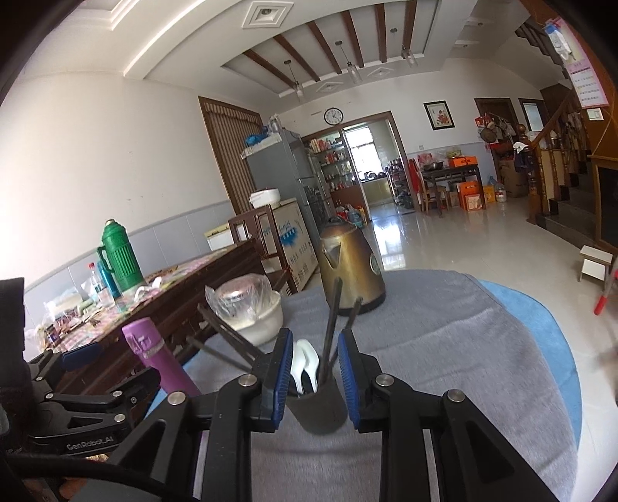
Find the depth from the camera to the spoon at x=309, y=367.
1.0ft.
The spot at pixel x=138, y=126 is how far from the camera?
Depth: 4.6ft.
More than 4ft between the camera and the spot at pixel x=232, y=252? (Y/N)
N
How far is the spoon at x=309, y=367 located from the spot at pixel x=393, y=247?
They're about 9.0ft apart.
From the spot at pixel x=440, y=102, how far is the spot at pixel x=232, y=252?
15.9ft or so.
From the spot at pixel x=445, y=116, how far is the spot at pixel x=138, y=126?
~15.9ft
